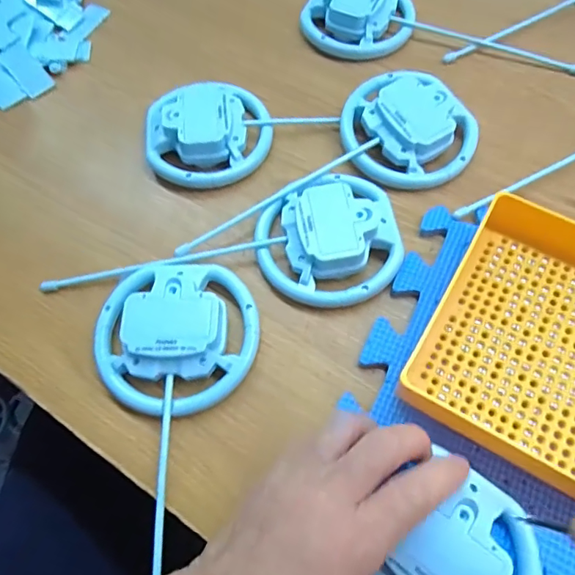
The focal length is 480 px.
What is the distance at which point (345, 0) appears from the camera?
431mm

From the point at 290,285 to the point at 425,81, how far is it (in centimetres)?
19.6

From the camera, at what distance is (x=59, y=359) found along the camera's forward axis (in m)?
0.32

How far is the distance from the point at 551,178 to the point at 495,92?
95 millimetres

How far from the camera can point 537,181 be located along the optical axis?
0.36m

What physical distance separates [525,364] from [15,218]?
16.19 inches

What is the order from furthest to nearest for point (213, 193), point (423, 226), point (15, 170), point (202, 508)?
point (15, 170), point (213, 193), point (423, 226), point (202, 508)

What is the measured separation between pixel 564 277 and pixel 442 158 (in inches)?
5.14

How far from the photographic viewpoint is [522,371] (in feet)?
0.93

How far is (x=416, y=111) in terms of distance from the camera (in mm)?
361

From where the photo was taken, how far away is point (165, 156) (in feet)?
1.27

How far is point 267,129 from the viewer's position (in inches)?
15.40

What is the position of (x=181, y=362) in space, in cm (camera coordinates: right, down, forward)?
(-6.5, 4.6, 29.4)

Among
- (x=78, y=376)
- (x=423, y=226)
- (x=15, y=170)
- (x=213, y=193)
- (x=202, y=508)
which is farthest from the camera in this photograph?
(x=15, y=170)

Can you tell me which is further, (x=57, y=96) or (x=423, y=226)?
(x=57, y=96)

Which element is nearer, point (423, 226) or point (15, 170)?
point (423, 226)

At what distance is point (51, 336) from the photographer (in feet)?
1.08

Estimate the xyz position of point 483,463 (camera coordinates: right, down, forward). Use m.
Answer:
(0.112, 0.100, 0.274)

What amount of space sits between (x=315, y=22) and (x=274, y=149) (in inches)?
5.73

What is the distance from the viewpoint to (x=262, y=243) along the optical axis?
13.41 inches

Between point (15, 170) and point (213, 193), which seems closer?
point (213, 193)

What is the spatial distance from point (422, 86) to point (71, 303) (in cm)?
30.6

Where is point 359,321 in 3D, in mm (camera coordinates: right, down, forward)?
(48, 23, 321)
